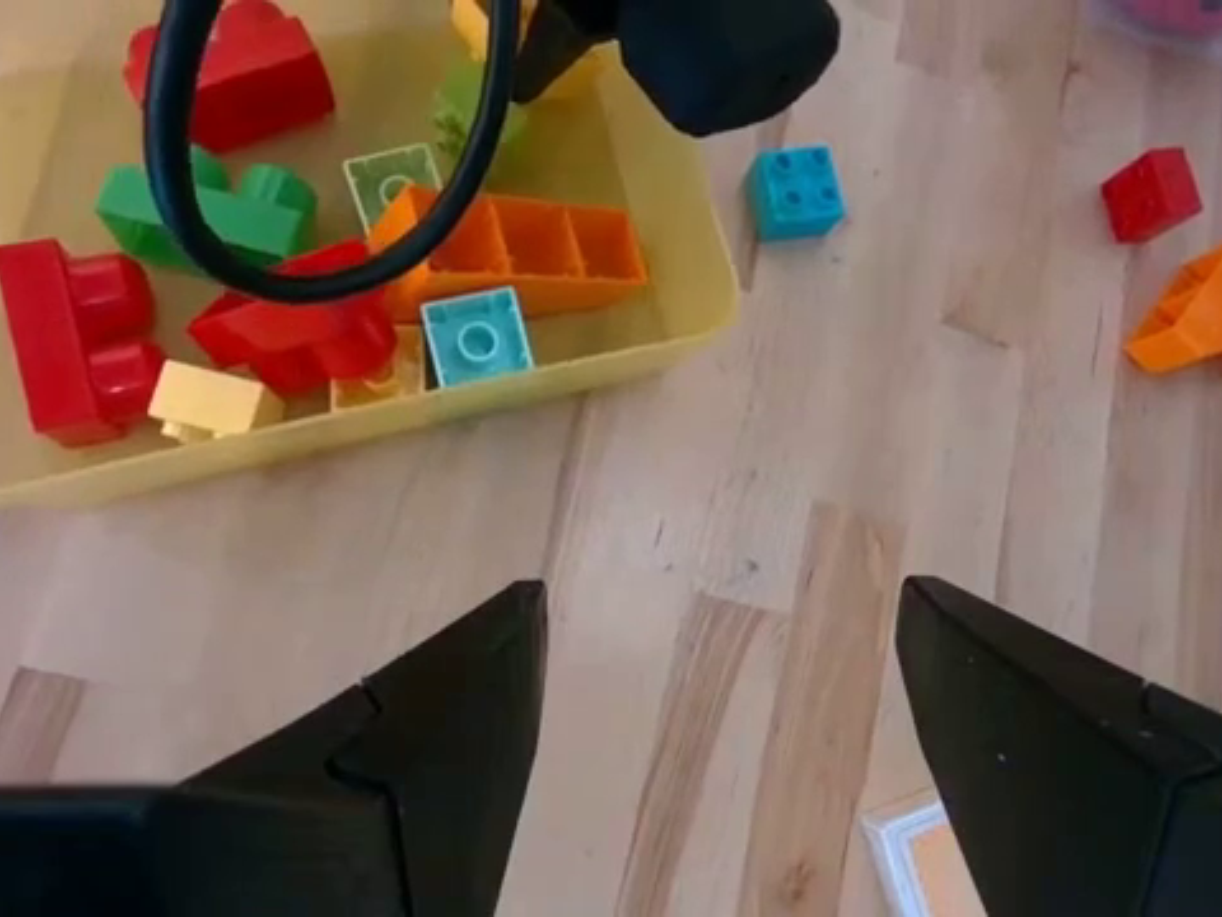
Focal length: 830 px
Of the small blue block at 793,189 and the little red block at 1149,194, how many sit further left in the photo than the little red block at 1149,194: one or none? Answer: One
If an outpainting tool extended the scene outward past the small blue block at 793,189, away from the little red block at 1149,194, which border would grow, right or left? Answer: Left
